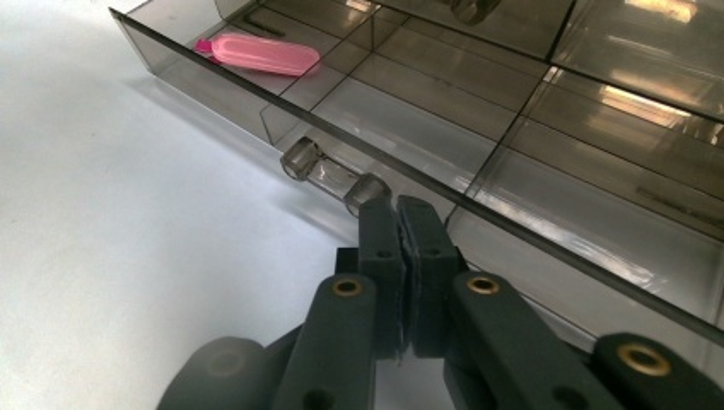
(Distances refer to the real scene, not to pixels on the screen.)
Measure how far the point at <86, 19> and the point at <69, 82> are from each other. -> Approx. 51 millimetres.
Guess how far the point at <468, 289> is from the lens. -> Approx. 62 millimetres.
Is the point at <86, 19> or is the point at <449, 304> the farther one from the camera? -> The point at <86, 19>.
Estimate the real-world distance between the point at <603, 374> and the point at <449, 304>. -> Approx. 23 millimetres.
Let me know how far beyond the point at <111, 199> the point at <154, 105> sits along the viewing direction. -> Approx. 25 millimetres.
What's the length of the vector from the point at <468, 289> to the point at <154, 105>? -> Approx. 156 millimetres.
